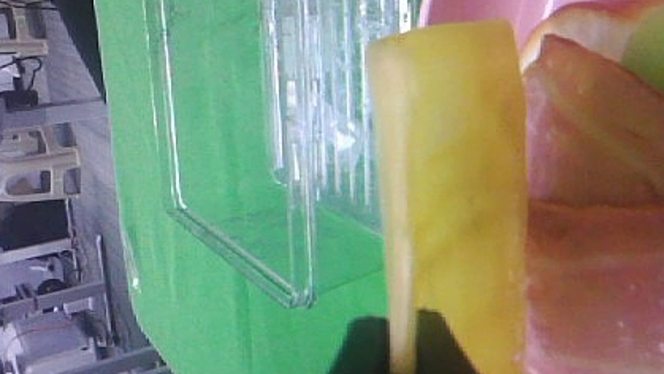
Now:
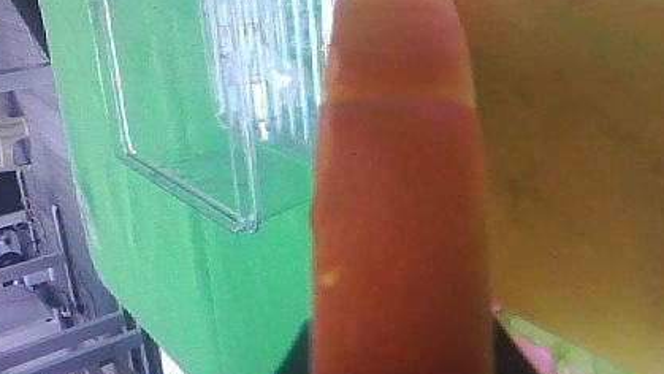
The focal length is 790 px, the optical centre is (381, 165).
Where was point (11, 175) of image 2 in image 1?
[60, 203]
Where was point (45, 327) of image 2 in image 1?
[80, 356]
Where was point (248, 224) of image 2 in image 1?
[301, 299]
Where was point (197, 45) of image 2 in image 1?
[256, 96]
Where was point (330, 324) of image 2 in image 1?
moved
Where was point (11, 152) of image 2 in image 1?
[62, 181]
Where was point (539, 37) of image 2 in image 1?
out of view
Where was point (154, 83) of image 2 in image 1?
[208, 132]
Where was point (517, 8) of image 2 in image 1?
[643, 93]
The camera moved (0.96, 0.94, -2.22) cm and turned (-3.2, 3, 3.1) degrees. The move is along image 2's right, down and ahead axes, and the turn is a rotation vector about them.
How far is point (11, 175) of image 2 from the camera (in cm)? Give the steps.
In image 1: (60, 203)
Lens distortion: small
Without the rotation = (60, 203) rotated by (3.2, -3, -3.1) degrees = (13, 178)
Shift in y = 178 - 175 = 3 px, too small to triangulate
Estimated depth: about 449.6 cm
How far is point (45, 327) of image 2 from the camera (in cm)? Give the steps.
In image 1: (80, 356)
Lens distortion: small
Without the rotation = (80, 356) rotated by (3.2, -3, -3.1) degrees = (46, 331)
Shift in y = 331 - 327 = 4 px, too small to triangulate
Estimated depth: about 388.3 cm
